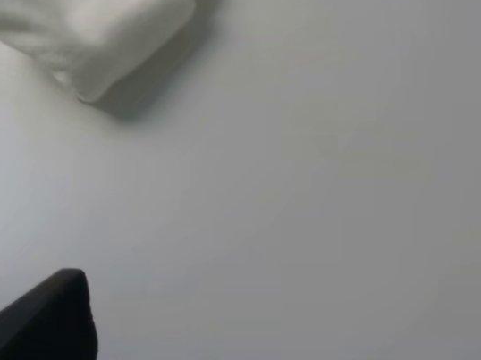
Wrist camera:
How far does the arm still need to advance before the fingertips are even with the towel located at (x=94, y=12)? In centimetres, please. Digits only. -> 41.7
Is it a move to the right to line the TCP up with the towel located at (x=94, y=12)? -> No.
